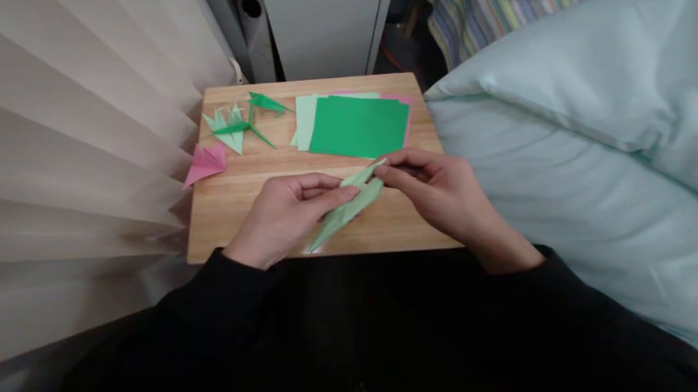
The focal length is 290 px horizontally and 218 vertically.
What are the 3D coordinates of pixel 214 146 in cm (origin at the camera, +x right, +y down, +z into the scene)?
(-22.6, -10.9, 45.4)

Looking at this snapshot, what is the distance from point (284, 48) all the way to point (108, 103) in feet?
1.71

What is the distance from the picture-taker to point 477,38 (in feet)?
1.83

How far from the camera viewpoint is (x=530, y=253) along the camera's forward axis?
0.25 meters

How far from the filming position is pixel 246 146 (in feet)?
1.51

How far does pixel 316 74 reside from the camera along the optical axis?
2.457 ft

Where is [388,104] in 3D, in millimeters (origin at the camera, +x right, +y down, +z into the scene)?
(70, -217, 497)

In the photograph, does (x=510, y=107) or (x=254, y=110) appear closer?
(x=510, y=107)

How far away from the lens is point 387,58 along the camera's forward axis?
99.2 centimetres

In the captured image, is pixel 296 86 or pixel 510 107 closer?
pixel 510 107

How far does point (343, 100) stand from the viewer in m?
0.49

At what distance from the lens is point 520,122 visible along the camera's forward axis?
425mm

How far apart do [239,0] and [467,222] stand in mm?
818

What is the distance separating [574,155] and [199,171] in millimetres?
511

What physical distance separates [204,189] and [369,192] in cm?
29.1

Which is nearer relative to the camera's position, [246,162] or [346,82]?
[246,162]

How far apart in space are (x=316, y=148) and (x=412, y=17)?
3.289 ft

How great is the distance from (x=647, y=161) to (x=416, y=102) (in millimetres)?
298

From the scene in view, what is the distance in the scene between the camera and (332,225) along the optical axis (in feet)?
0.91

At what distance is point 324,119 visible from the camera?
479mm

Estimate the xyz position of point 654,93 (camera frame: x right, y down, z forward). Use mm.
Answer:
(320, -148, 332)
